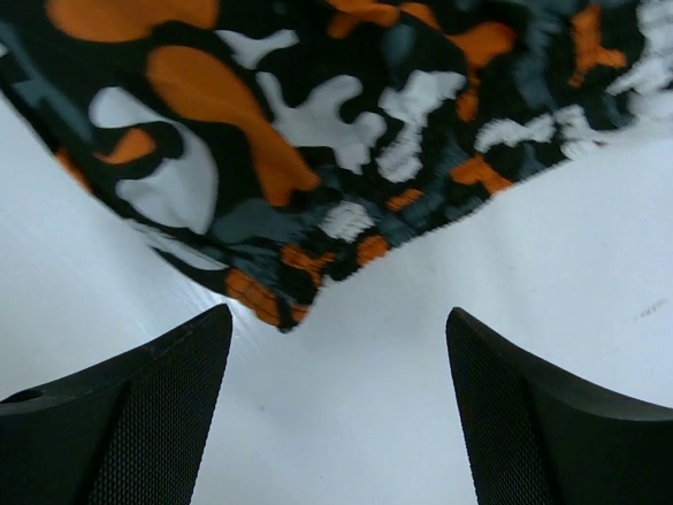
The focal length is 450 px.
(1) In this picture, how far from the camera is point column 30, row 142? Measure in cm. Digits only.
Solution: 14.6
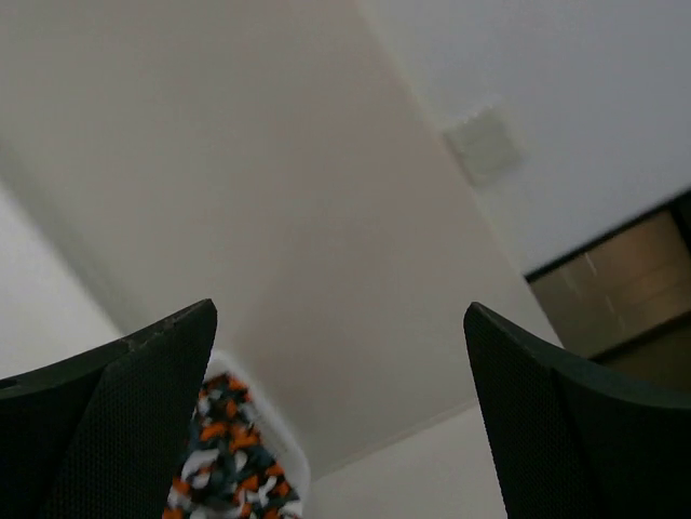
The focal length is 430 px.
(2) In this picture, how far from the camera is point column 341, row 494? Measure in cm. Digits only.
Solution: 65.1
